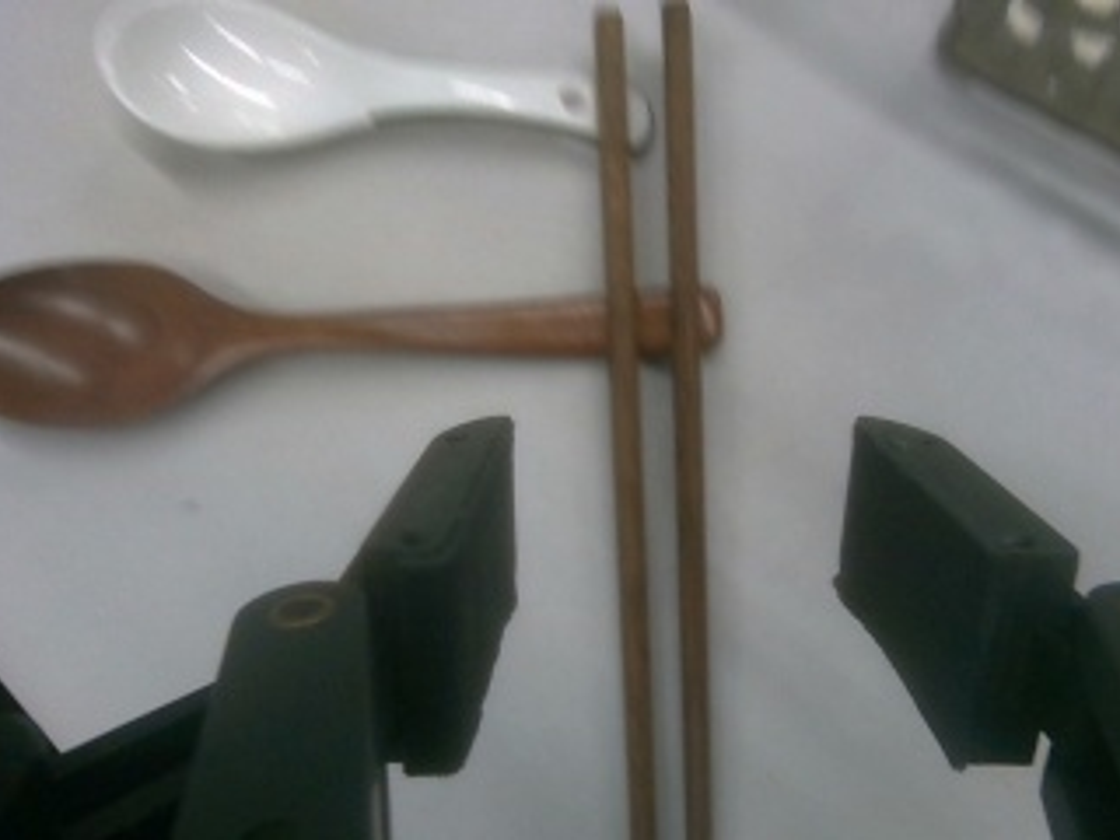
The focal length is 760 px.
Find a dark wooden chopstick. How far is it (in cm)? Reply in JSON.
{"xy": [614, 152], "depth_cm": 18.6}
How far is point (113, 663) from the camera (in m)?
0.171
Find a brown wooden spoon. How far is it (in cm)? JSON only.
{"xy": [68, 344], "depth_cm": 17.2}
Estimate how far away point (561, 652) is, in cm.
16.6
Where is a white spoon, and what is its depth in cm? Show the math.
Pixel: (222, 71)
Edges: (106, 75), (551, 75)
Size in pixels = 551 − 106 = 445 px
Actual size ≈ 10.8 cm
Distance from the camera = focal length × actual size ÷ size in pixels = 760 × 10.8 ÷ 445 = 18.4 cm
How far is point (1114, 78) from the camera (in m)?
0.167
